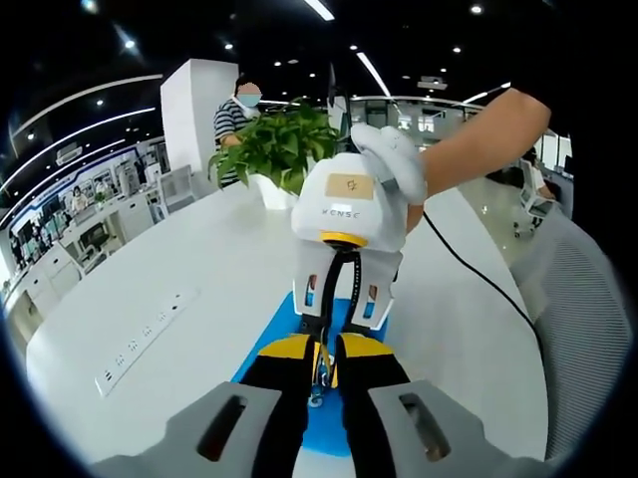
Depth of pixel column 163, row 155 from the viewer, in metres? 3.97
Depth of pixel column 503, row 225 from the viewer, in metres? 2.00
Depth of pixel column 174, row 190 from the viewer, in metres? 1.93
